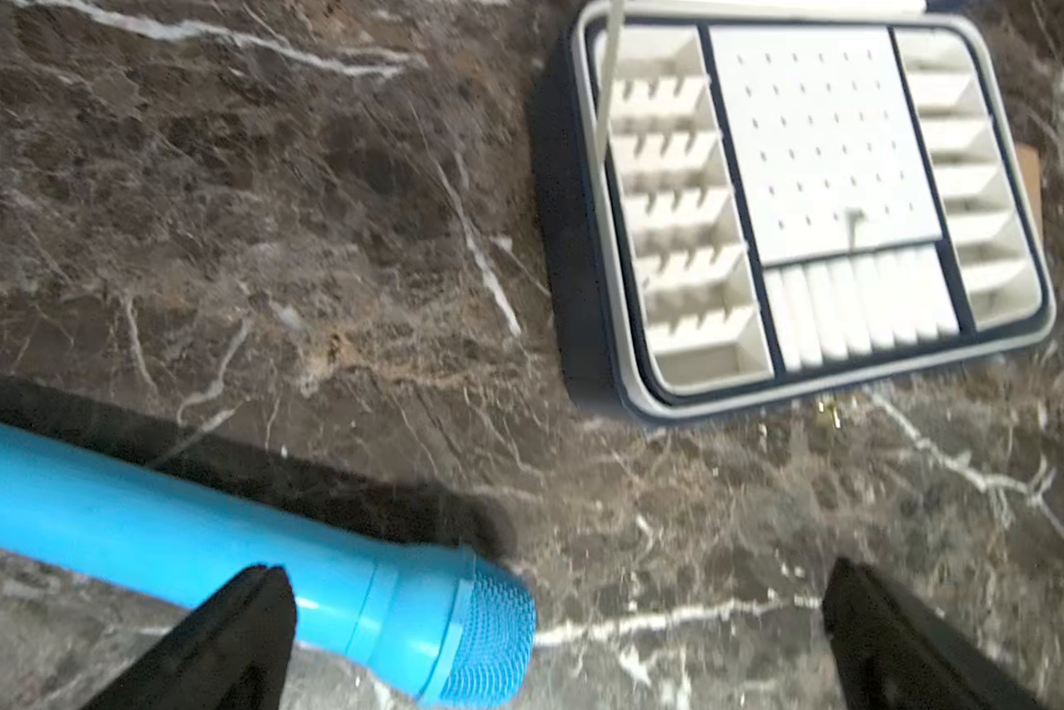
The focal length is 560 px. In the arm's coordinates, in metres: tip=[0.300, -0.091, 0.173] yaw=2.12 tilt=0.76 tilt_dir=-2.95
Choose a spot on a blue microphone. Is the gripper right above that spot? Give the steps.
Blue microphone: pixel (419, 611)
Where the gripper would land: (439, 483)
Offset right in the picture ≈ -0.011 m
Offset up in the picture ≈ -0.035 m
Picture right, in the arm's axes = (cos(yaw), sin(yaw)) = (cos(2.12), sin(2.12)) = (-0.522, 0.853)
Picture up, in the arm's axes = (-sin(yaw), cos(yaw)) = (-0.853, -0.522)
Move = offset right × picture right + offset up × picture up = -0.011 × (-0.522, 0.853) + (-0.035) × (-0.853, -0.522) = (0.036, 0.009) m
New position = tip + move = (0.300, -0.091) + (0.036, 0.009) = (0.336, -0.082) m
Length of the move = √(0.036² + 0.009²) = 0.037 m
Lined up (within 0.02 m)? 0.037 ≥ 0.02, so no
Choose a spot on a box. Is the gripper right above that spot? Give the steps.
Box: pixel (785, 222)
Where the gripper would land: (439, 483)
Offset right in the picture ≈ 0.131 m
Offset up in the picture ≈ 0.101 m
Picture right, in the arm's axes = (cos(yaw), sin(yaw)) = (cos(2.12), sin(2.12)) = (-0.522, 0.853)
Picture up, in the arm's axes = (-sin(yaw), cos(yaw)) = (-0.853, -0.522)
Move = offset right × picture right + offset up × picture up = 0.131 × (-0.522, 0.853) + 0.101 × (-0.853, -0.522) = (-0.155, 0.059) m
New position = tip + move = (0.300, -0.091) + (-0.155, 0.059) = (0.145, -0.032) m
Length of the move = √((-0.155)² + 0.059²) = 0.166 m
Lined up (within 0.02 m)? 0.166 ≥ 0.02, so no
